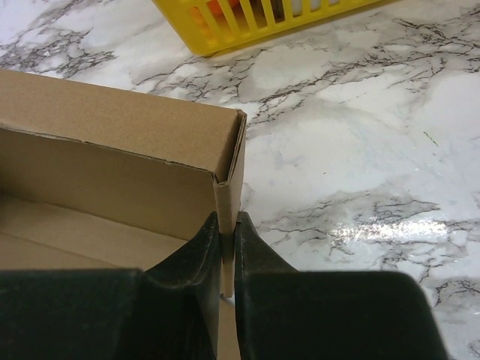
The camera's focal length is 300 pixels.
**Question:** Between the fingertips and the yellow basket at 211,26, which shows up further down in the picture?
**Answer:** In the picture, the fingertips appear further down.

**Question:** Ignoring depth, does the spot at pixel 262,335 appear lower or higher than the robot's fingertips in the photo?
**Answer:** The spot at pixel 262,335 is lower in the photo.

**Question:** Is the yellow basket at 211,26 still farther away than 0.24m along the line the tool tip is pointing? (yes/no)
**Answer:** no

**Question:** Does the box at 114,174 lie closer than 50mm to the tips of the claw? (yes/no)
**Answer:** no

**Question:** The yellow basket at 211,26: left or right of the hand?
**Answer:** My answer: left.

